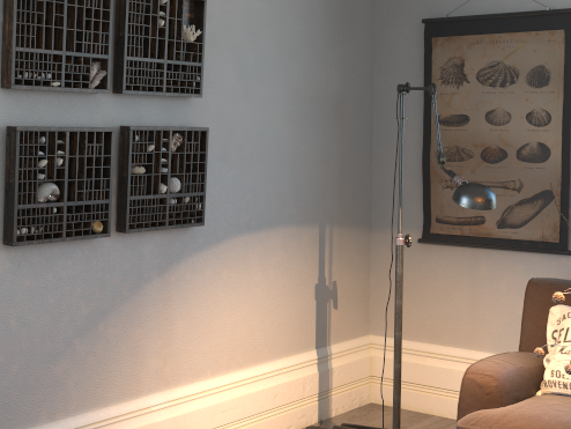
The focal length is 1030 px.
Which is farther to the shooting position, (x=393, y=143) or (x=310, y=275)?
(x=393, y=143)

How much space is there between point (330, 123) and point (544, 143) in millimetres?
1030

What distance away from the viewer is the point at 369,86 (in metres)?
5.41

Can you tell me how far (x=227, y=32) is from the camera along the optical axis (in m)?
4.45

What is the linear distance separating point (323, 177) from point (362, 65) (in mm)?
672

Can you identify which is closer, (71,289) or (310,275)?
(71,289)

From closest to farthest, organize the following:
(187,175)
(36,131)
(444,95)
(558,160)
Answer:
(36,131)
(187,175)
(558,160)
(444,95)

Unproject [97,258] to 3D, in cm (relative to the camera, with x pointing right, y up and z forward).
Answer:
(-72, -17, 389)

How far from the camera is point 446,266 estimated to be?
526 cm

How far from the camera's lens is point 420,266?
535 centimetres

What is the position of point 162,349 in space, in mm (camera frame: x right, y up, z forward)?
(-509, -558, 4222)

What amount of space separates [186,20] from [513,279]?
206 centimetres

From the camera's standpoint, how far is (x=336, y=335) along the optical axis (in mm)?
5293

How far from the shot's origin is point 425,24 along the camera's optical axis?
520cm

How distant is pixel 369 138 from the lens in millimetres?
5444

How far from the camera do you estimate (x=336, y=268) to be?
17.3 feet

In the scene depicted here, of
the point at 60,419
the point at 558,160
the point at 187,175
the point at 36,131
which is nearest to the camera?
the point at 36,131

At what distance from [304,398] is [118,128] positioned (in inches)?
70.5

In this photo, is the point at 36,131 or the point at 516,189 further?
the point at 516,189

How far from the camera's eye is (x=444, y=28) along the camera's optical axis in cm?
514

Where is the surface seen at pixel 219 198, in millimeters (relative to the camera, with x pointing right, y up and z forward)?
(-291, 71, 4463)

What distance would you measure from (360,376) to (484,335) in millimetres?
692

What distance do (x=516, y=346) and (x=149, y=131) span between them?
2.18m
